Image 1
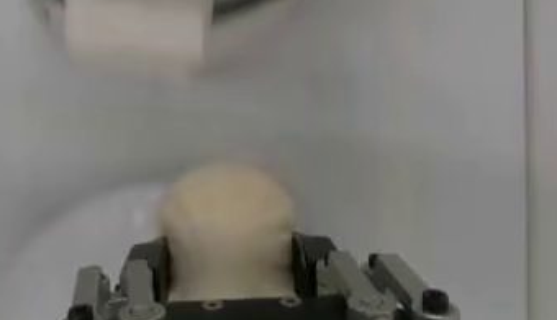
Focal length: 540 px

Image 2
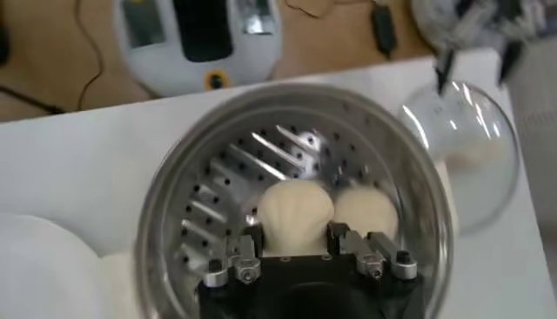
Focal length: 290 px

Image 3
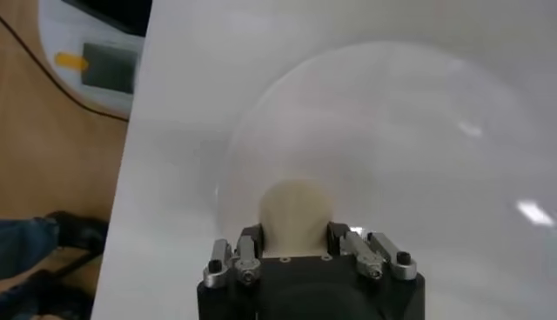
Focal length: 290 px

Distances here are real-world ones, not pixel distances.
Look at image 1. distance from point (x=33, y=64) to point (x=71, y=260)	18.0 centimeters
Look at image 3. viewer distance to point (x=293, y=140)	28.4 centimeters
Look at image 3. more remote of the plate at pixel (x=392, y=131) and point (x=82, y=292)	point (x=82, y=292)
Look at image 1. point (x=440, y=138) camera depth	55.1 centimeters
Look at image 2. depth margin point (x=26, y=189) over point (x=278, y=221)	17.4 centimeters
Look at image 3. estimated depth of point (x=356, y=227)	28.6 centimeters
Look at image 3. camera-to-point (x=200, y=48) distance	29.2 centimeters
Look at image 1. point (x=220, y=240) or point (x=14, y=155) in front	point (x=220, y=240)
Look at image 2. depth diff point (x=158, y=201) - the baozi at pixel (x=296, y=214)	3.5 centimeters
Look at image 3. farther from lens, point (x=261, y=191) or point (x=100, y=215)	point (x=100, y=215)
